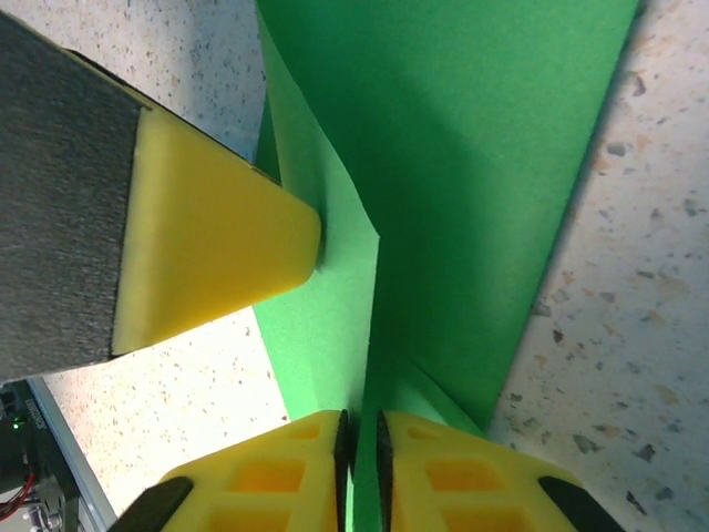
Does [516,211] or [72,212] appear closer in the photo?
[72,212]

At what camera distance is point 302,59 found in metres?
0.12

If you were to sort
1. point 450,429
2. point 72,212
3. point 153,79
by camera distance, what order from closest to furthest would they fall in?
point 72,212 < point 450,429 < point 153,79

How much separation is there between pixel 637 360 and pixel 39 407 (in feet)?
1.58

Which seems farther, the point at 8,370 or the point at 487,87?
the point at 487,87

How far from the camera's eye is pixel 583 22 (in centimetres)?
7.3

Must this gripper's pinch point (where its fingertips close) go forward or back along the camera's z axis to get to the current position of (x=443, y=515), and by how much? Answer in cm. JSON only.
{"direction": "back", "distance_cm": 3.9}

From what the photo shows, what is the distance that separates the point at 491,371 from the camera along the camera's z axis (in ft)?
0.30

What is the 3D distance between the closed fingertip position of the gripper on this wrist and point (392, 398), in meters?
0.02

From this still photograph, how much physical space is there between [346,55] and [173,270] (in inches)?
2.92

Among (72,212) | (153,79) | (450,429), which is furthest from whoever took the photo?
(153,79)

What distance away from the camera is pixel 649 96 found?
7.0cm

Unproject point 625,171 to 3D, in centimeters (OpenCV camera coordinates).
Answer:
(4.6, -1.7, 7.3)

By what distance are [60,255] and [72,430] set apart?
0.35m

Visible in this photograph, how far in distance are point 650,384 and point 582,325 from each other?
0.01 meters

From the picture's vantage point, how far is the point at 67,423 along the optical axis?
13.56 inches

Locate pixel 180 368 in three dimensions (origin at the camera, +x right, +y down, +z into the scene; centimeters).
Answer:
(-7.9, 4.4, 19.4)

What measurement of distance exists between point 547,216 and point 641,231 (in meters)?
0.01

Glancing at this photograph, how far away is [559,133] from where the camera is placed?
0.08m

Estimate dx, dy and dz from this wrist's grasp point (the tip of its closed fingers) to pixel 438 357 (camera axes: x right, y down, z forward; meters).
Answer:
(0.017, -0.015, 0.007)

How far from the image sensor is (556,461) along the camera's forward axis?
8.7 centimetres

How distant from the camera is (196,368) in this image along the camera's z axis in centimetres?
18.4

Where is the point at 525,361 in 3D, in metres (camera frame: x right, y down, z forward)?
(0.035, 0.019, 0.089)

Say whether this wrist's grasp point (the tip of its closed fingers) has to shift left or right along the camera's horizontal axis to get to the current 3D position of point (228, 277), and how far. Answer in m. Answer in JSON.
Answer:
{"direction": "left", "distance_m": 0.022}

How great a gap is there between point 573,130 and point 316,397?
0.315 feet

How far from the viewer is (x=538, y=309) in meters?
0.09

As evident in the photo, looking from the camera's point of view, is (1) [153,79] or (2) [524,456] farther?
(1) [153,79]
